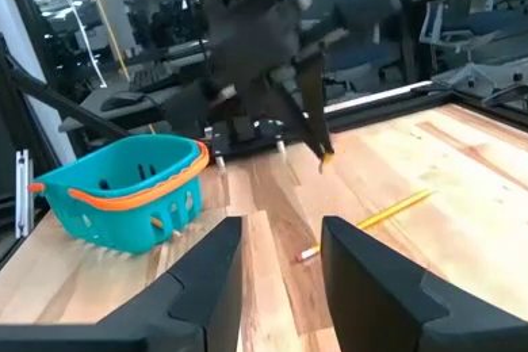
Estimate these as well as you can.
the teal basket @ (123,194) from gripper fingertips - 38 cm
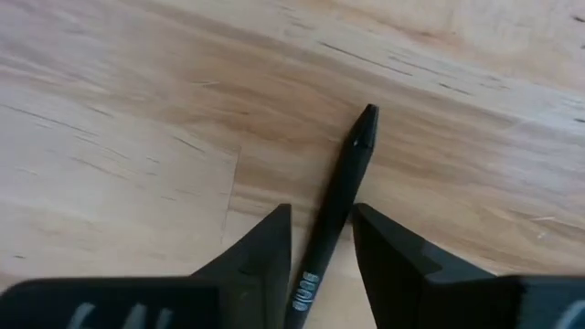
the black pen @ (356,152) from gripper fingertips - 3 cm
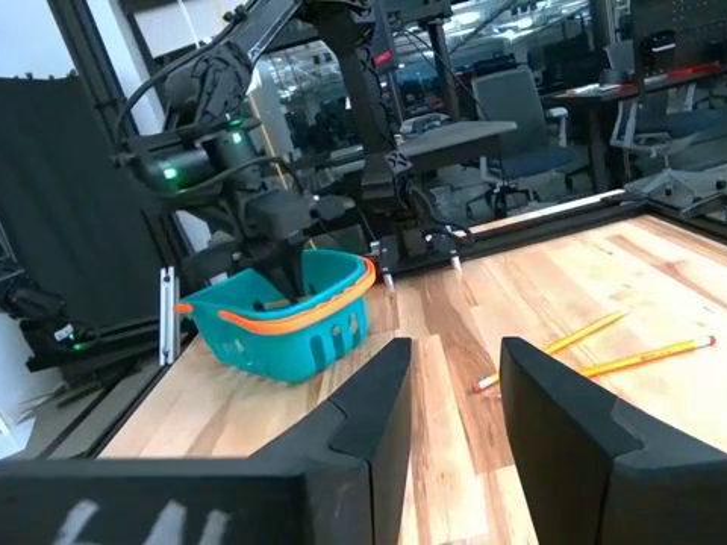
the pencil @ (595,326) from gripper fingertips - 41 cm
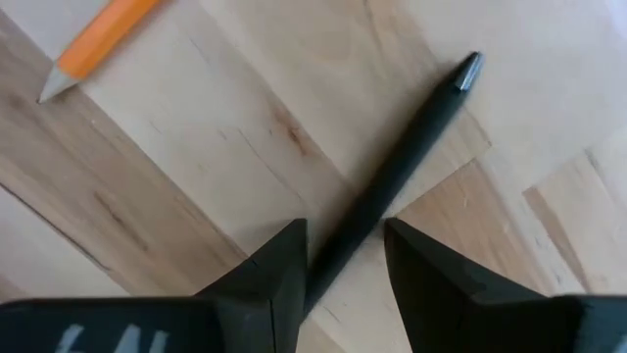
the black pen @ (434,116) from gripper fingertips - 5 cm
